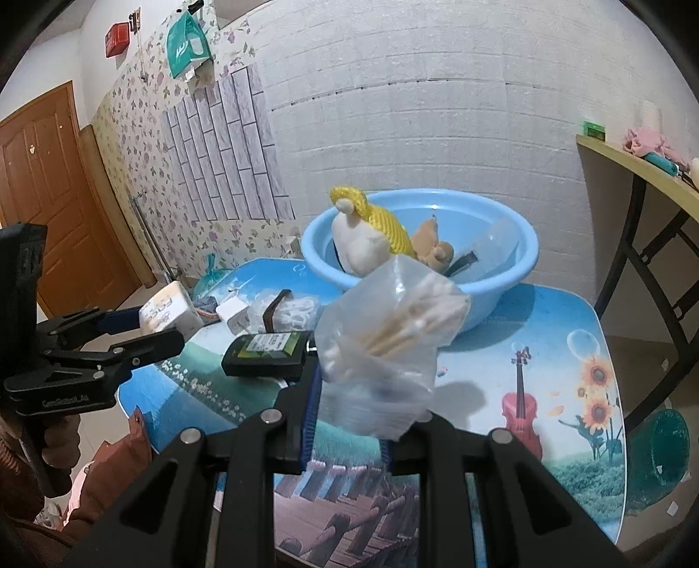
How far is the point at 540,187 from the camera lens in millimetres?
525

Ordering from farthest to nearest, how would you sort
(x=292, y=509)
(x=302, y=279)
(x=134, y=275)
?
(x=134, y=275) > (x=302, y=279) > (x=292, y=509)

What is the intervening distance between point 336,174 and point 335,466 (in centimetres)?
76.1

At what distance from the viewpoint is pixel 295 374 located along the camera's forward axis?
0.232 metres

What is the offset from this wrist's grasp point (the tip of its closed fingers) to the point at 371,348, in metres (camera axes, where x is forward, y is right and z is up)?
(-0.046, 0.007, 0.020)

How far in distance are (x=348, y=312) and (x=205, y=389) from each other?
0.240 meters

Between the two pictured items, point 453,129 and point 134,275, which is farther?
point 134,275

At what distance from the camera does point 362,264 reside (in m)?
0.156

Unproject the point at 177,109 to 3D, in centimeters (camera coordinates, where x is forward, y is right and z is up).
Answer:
(75.5, -71.4, 77.8)

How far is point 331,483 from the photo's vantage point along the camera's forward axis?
16.3 cm

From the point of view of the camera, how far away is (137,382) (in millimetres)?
269

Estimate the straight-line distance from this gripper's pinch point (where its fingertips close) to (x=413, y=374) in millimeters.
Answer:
58

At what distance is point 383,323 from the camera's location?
0.084 metres

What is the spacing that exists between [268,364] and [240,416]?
0.060m

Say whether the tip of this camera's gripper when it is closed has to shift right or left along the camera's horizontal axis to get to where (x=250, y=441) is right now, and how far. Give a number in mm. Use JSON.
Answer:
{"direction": "left", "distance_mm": 28}

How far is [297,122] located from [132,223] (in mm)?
1661

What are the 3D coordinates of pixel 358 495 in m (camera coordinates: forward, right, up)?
(0.153, 0.008, -0.143)

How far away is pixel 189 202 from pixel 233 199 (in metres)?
0.327

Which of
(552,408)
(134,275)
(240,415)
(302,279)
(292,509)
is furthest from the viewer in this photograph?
(134,275)

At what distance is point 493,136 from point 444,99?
0.151m

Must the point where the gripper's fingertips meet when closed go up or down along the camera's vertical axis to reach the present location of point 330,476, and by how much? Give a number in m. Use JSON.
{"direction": "down", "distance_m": 0.100}

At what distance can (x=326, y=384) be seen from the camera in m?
0.104

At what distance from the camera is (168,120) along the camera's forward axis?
80.3 centimetres

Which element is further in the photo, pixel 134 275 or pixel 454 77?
pixel 134 275

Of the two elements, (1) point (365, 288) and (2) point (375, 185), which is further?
(2) point (375, 185)

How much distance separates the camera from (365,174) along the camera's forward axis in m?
0.722

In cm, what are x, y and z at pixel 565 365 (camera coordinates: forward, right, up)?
(19.6, 21.9, -7.1)
